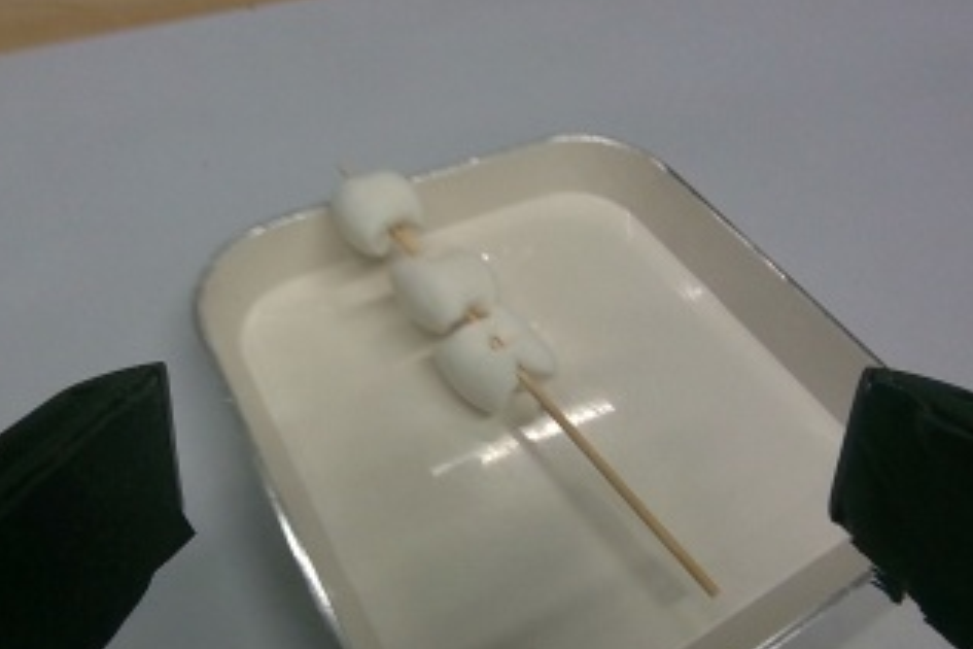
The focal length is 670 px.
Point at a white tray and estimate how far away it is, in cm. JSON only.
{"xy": [526, 622], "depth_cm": 14.5}
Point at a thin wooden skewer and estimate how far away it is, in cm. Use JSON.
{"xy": [403, 233], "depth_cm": 18.7}
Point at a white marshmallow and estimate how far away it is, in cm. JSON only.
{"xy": [375, 202], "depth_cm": 18.3}
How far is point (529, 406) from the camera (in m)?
0.177
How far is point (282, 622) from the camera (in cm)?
14.3
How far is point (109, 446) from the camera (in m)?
0.072
